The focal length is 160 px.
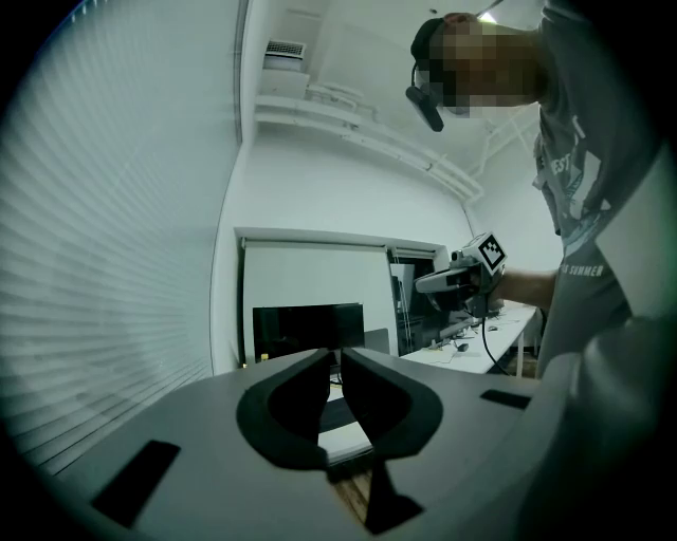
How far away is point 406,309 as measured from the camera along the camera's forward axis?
155.9 cm

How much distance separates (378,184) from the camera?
1615 mm

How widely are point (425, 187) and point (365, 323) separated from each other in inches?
82.99

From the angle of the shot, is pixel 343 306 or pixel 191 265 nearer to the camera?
pixel 191 265

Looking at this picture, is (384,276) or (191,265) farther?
(384,276)

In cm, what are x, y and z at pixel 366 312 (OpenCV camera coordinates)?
(26.7, 36.3, 131.4)

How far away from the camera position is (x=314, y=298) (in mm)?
1205

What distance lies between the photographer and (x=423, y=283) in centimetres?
27.7

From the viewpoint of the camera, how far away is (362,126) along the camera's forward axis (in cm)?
128.1

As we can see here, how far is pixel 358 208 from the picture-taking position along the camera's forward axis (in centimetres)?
140.7

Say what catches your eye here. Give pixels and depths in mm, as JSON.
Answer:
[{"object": "dark monitor", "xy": [308, 328], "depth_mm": 825}]

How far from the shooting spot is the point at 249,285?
1077mm

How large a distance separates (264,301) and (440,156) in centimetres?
252.0

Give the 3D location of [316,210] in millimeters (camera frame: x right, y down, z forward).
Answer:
(-151, -485, 1253)

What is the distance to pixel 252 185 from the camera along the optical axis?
1135 mm

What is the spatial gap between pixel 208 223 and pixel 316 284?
83.7 cm

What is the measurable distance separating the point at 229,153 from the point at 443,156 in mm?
2275

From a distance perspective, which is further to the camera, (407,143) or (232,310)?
(407,143)
